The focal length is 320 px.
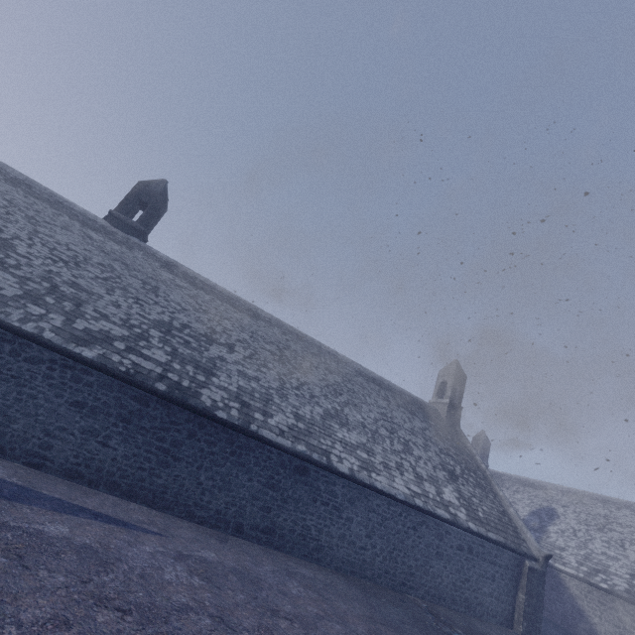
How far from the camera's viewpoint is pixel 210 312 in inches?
597

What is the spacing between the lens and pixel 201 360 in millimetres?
11688

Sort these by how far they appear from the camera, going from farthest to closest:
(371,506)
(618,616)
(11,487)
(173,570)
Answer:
(618,616) → (371,506) → (11,487) → (173,570)

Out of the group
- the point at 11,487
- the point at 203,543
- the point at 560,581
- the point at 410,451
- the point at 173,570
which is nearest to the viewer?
the point at 173,570

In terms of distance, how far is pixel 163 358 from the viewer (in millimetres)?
10633

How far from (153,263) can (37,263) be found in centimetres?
533

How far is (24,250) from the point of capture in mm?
11016

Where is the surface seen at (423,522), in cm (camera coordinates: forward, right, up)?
(1245, 414, -803)

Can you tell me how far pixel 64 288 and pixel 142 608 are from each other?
9934 mm

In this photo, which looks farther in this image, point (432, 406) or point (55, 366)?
point (432, 406)

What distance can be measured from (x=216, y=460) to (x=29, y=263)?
9.09 metres

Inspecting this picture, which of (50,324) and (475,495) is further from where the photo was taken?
(475,495)

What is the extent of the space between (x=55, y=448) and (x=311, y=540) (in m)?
8.06

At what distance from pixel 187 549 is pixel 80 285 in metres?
9.35

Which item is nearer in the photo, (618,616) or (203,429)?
(203,429)

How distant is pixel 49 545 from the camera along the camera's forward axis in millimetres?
5305

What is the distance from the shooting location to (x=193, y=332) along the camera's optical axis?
12891mm

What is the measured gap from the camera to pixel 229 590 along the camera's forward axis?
639 centimetres

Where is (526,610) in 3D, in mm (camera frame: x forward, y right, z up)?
(13180, 8670, -12171)

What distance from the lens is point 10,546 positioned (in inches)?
192

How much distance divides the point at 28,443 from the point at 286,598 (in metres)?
7.47

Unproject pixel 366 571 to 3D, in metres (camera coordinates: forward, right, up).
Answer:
(11.09, 1.71, -8.89)

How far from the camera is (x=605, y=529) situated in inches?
872
